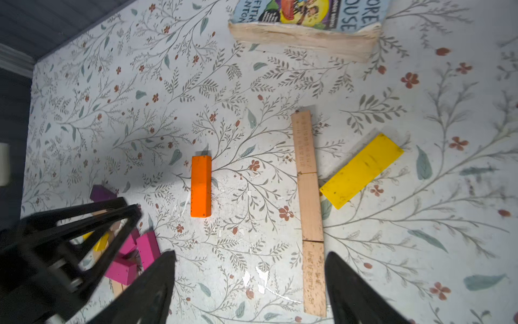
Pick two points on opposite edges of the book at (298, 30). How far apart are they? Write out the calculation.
Actual span ≈ 19.2 cm
Opposite edges: (229, 30), (381, 30)
Apparent span = 381 − 229 = 152 px
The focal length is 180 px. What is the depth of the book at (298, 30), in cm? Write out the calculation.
Depth = focal length × actual span ÷ apparent span = 180 × 19.2 ÷ 152 = 22.7 cm
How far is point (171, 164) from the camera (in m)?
0.327
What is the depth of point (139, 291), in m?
0.068
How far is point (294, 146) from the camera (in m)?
0.236
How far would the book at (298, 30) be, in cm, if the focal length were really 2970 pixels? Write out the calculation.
Depth = focal length × actual span ÷ apparent span = 2970 × 19.2 ÷ 152 = 375.2 cm
